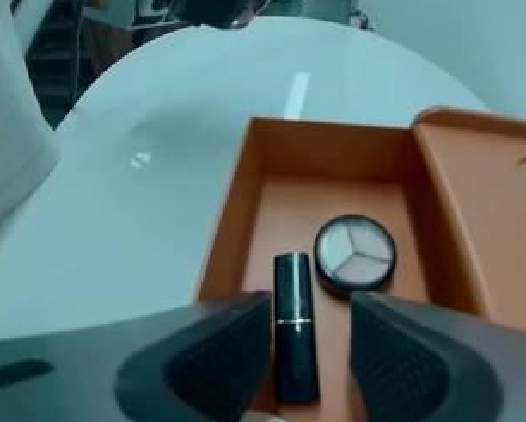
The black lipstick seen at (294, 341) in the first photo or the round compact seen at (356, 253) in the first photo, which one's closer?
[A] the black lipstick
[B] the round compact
[A]
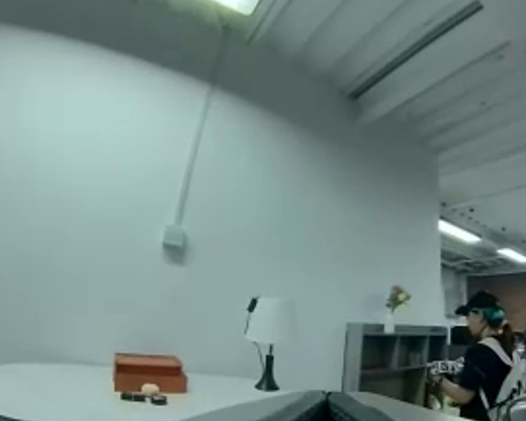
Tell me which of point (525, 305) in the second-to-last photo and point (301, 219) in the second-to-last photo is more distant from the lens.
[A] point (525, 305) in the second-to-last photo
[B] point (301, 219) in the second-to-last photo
[B]
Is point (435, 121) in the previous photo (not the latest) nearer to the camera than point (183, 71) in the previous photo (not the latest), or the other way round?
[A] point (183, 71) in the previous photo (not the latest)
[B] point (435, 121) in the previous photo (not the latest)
[B]
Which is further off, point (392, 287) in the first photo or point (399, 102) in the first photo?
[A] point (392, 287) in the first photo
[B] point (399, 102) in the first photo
[B]
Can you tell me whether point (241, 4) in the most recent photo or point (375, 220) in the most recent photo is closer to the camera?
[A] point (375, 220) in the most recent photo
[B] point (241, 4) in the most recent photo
[B]
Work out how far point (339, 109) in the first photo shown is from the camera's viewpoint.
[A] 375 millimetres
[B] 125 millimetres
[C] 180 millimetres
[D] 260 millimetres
[D]
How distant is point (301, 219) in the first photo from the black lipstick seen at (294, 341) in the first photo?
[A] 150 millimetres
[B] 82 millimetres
[B]
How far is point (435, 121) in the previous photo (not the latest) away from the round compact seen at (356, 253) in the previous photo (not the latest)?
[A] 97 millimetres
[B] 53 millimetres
[A]
